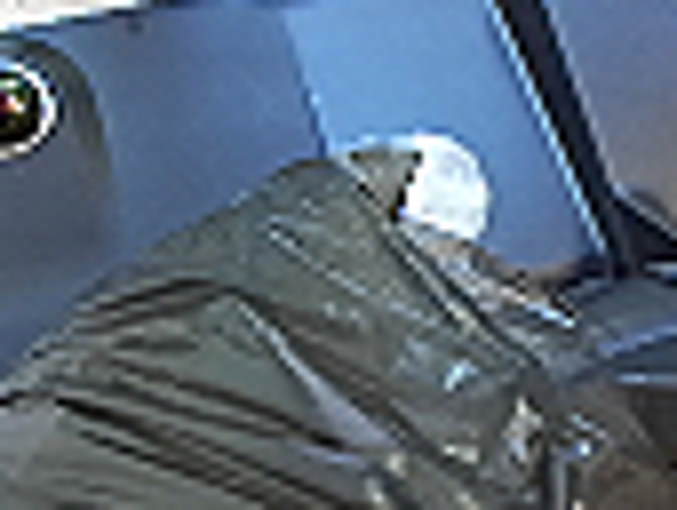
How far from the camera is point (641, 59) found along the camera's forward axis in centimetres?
52.1

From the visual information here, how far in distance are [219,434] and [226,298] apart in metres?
0.04

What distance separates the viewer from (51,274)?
0.40 m

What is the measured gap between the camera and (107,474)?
14.7cm

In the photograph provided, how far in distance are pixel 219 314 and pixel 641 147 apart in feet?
1.39

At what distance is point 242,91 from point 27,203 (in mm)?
140

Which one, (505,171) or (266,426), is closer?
(266,426)

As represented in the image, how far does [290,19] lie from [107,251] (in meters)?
0.23

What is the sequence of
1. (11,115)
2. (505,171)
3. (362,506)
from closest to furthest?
1. (362,506)
2. (11,115)
3. (505,171)

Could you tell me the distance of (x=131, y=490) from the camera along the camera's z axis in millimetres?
145

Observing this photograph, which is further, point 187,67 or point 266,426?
point 187,67

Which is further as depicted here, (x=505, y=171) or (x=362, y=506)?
(x=505, y=171)

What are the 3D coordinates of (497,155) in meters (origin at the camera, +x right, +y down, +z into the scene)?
(0.114, -0.071, 0.510)

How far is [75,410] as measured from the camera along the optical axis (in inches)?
6.25

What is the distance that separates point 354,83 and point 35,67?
0.676 feet

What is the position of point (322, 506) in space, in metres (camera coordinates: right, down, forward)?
(-0.003, 0.048, 0.139)

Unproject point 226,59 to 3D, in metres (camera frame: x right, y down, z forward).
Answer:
(-0.069, -0.121, 0.453)

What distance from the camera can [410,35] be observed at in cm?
53.5

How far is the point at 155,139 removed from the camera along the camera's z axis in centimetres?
43.0

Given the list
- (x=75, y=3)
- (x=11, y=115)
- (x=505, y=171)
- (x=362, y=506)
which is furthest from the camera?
(x=75, y=3)

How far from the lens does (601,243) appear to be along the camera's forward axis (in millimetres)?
504

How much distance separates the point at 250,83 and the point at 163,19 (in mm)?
66

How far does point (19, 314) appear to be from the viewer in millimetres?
391
